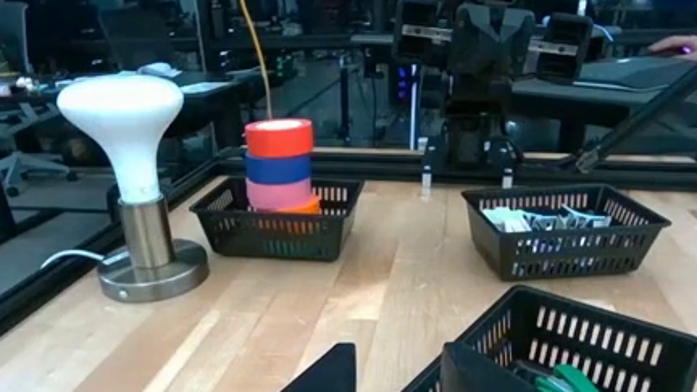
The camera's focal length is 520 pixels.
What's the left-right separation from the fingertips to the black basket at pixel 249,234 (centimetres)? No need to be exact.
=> Left 11 cm
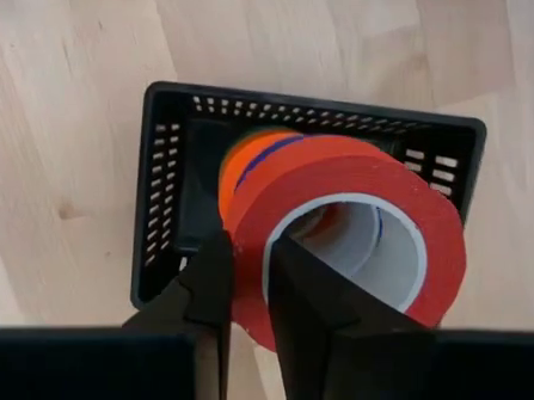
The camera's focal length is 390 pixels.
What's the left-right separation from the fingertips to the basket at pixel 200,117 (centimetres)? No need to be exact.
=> Left 2 cm
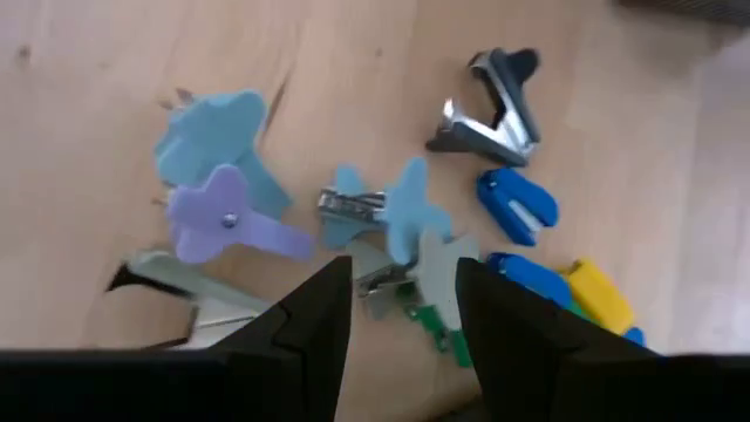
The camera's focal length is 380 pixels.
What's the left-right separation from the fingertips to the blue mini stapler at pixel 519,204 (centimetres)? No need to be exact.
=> Right 6 cm
